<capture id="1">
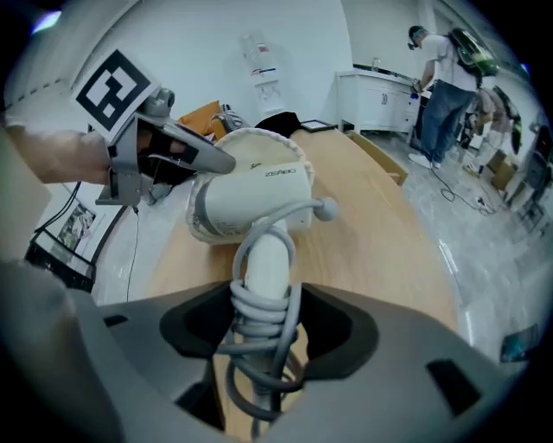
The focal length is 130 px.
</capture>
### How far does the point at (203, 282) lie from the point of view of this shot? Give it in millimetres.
166 mm.

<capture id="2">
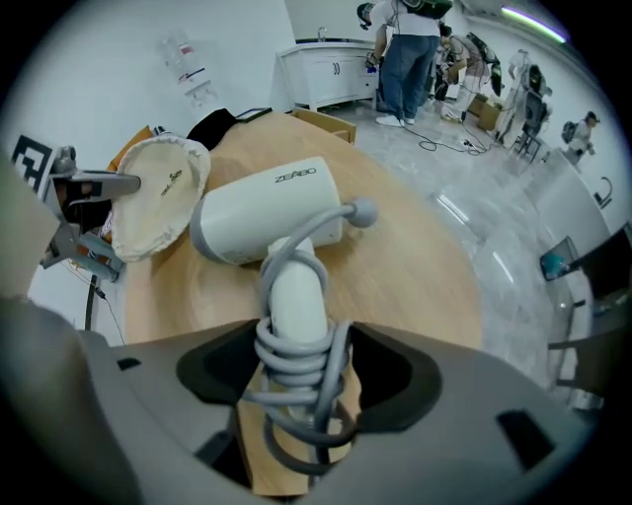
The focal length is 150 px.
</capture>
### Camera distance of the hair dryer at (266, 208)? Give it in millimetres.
95 mm.

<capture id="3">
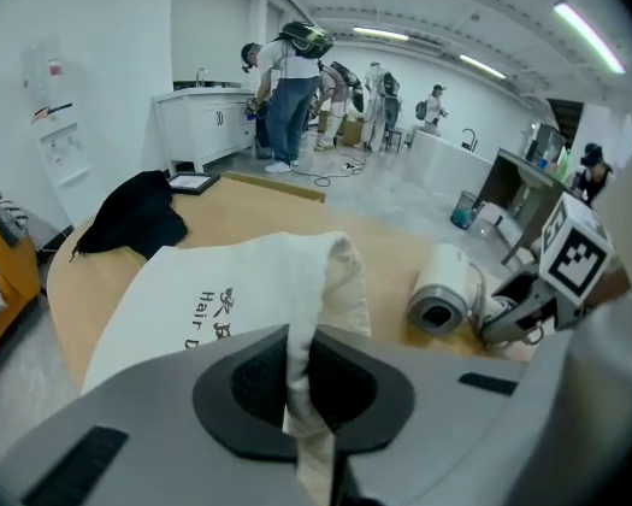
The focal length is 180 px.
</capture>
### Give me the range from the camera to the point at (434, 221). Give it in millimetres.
1389 mm.

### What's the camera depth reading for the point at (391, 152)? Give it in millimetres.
3168 mm.

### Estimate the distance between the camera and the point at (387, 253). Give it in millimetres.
318 mm.

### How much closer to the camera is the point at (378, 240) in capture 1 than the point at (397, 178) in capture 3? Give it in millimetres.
1873 mm.

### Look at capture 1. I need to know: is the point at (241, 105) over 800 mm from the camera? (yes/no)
Yes.

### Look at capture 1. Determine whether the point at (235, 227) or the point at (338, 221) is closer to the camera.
The point at (235, 227).

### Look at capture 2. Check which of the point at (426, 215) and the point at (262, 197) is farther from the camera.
The point at (426, 215).

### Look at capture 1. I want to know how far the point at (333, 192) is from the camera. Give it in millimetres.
221 mm.

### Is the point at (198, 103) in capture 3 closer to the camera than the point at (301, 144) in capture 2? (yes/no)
No.

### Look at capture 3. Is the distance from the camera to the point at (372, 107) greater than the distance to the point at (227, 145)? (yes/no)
Yes.

